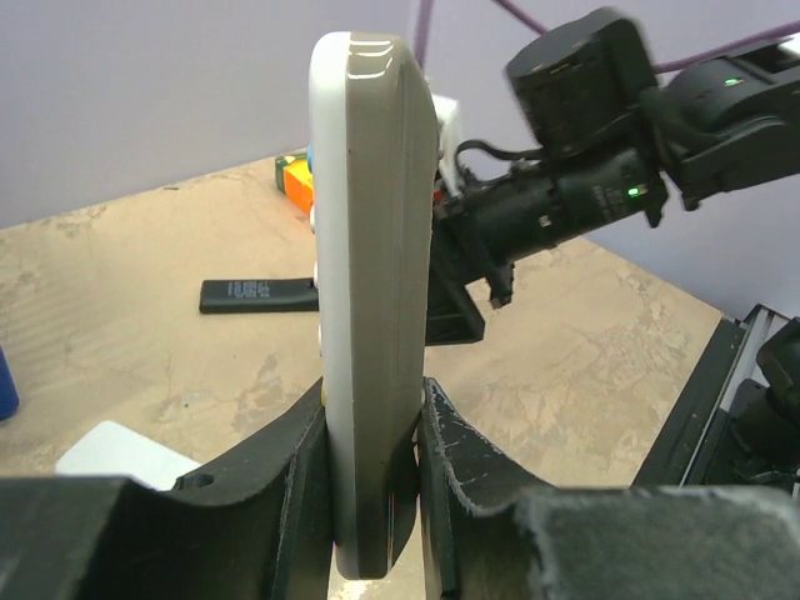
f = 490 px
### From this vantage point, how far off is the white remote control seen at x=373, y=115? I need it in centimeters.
7.3 cm

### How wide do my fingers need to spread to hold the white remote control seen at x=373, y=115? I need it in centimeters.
2.2 cm

